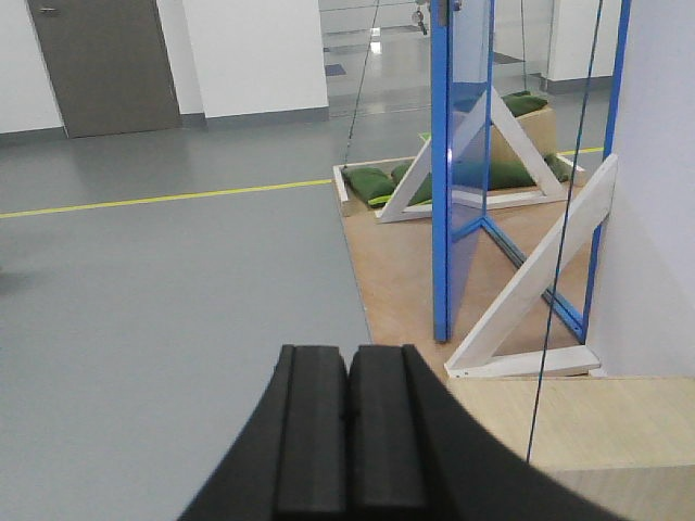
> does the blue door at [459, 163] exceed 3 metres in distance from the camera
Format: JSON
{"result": false}
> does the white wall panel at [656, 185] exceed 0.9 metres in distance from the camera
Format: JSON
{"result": true}
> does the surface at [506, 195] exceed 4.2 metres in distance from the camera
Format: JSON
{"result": false}
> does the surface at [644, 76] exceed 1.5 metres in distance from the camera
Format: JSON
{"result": false}
